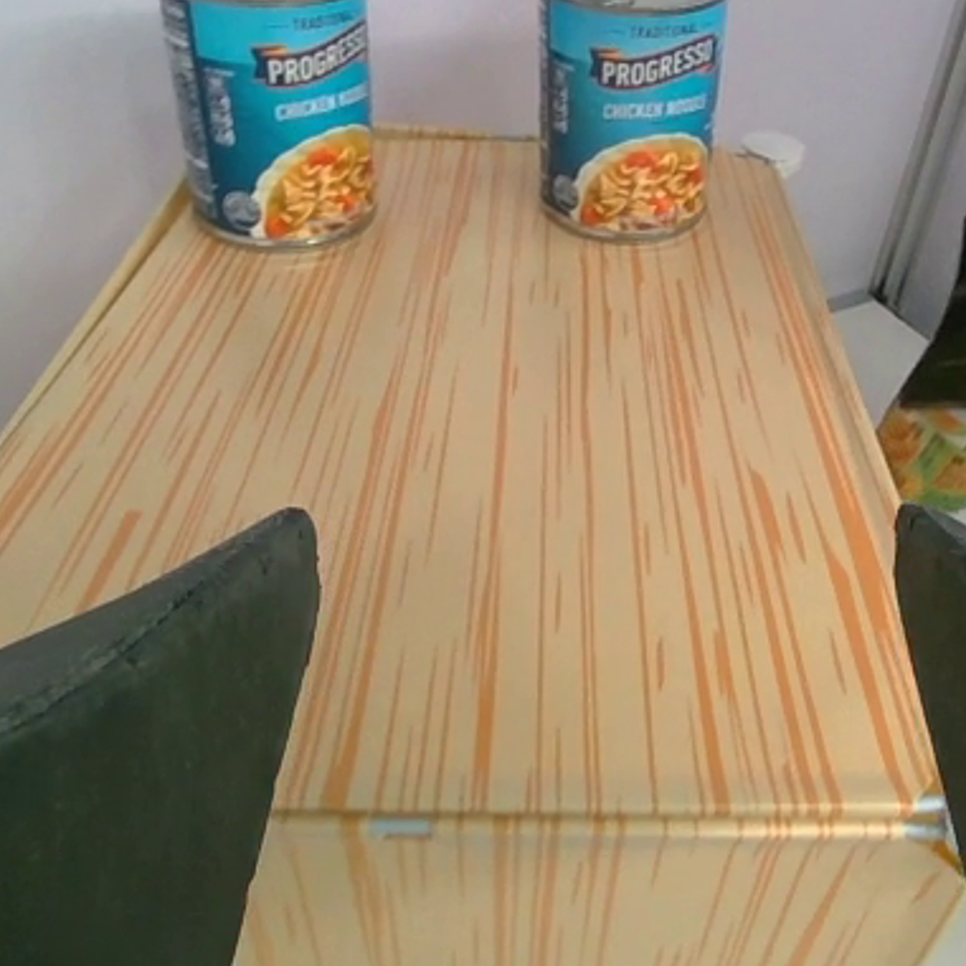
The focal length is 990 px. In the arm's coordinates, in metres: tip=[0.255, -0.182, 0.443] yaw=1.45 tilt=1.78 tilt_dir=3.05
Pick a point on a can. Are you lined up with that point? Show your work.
Can: at (264, 21)
Spot straight below the gripper: (557, 897)
Gap right in the image ≈ -0.136 m
Gap up in the image ≈ 0.295 m
Image right, in the arm's axes = (cos(yaw), sin(yaw)) = (cos(1.45), sin(1.45)) = (0.121, 0.993)
Image up, in the arm's axes = (-sin(yaw), cos(yaw)) = (-0.993, 0.121)
Move = gap right * image right + gap up * image up = -0.136 * (0.121, 0.993) + 0.295 * (-0.993, 0.121) = (-0.309, -0.099) m
Target = tip + move = (0.255, -0.182) + (-0.309, -0.099) = (-0.054, -0.281) m
Length of the move = sqrt((-0.309)^2 + (-0.099)^2) = 0.324 m
Lined up (within 0.02 m)? 0.324 >= 0.02, so no
